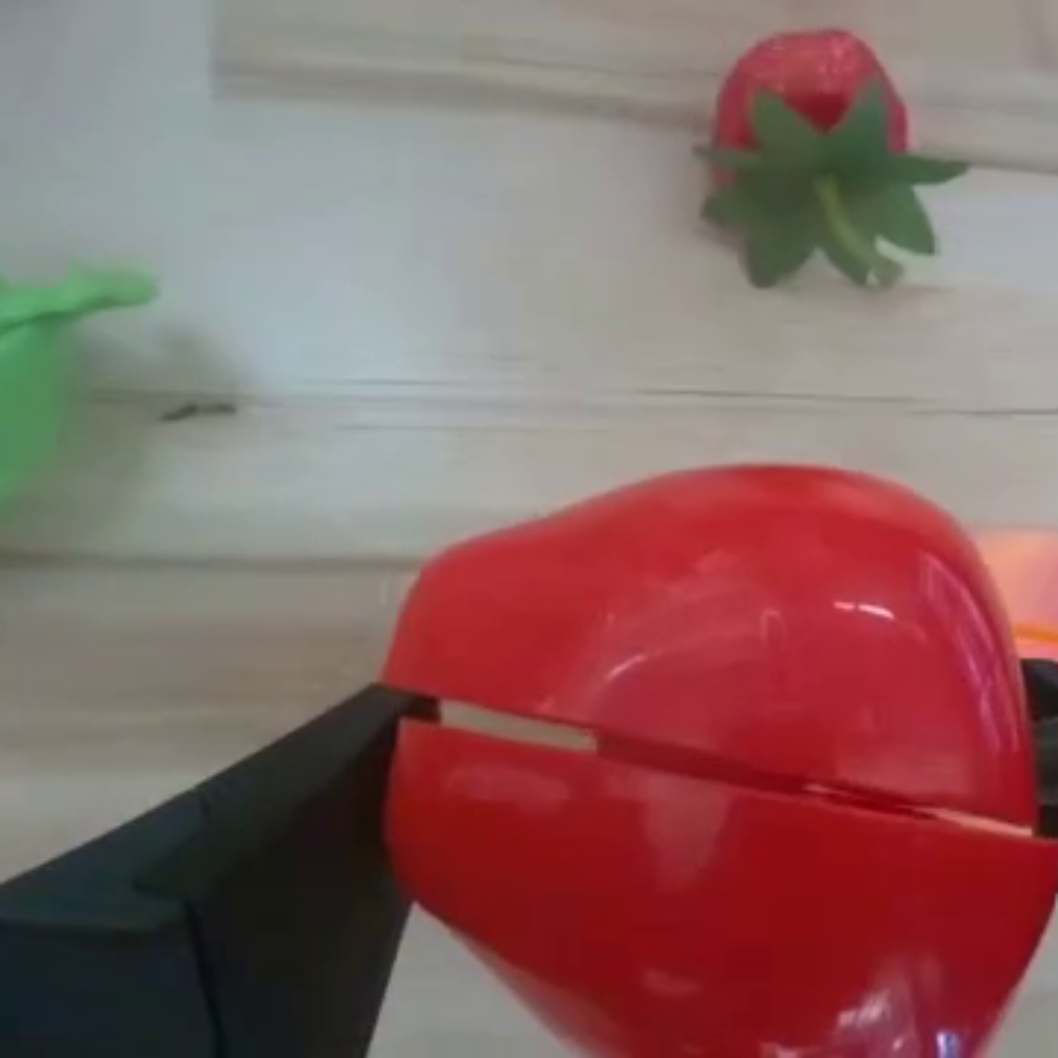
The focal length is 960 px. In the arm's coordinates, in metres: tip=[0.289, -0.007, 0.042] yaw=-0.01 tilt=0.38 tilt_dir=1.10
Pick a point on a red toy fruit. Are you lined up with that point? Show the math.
Red toy fruit: at (753, 883)
Going straight down, the gripper lands at: (727, 698)
Error right in the picture: about -0.007 m (as if seen from straight overhead; perspective puts the point's pixel right of the landing spot)
Error up in the picture: about -0.007 m
Picture right, in the arm's axes = (cos(yaw), sin(yaw)) = (cos(-0.01), sin(-0.01)) = (1.000, -0.010)
Picture up, in the arm's axes = (-sin(yaw), cos(yaw)) = (0.010, 1.000)
Move = error right * picture right + error up * picture up = -0.007 * (1.000, -0.010) + (-0.007) * (0.010, 1.000) = (-0.007, -0.007) m
New position = tip + move = (0.289, -0.007) + (-0.007, -0.007) = (0.282, -0.014) m
Distance to move = sqrt((-0.007)^2 + (-0.007)^2) = 0.010 m
Lined up (within 0.02 m)? 0.010 < 0.02, so yes
